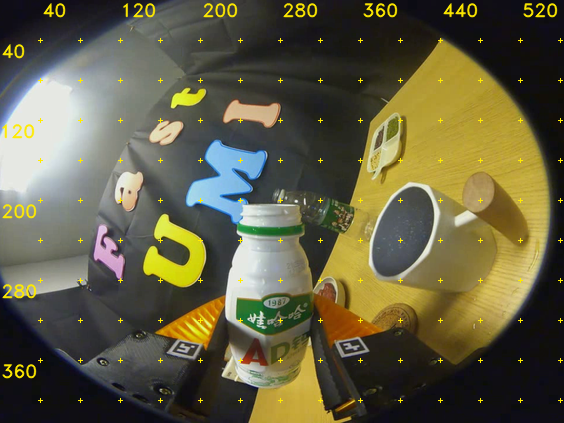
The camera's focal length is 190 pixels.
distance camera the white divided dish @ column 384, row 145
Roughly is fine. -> 0.39 meters.
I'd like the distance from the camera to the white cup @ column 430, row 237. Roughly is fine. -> 0.07 meters.
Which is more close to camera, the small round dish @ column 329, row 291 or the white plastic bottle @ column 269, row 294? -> The white plastic bottle.
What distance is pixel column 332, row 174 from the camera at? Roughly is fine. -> 0.80 meters.
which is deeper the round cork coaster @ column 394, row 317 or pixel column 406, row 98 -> Pixel column 406, row 98.
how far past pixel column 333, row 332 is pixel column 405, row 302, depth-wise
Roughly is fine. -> 0.06 meters.
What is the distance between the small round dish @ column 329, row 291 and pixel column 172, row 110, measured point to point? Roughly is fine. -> 1.33 meters.
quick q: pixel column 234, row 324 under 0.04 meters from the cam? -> No.
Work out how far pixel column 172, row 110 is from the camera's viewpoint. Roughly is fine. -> 0.92 meters.
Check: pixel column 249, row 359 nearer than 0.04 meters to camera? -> No.
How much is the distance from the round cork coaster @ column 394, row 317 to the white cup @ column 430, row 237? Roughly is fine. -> 0.13 meters.
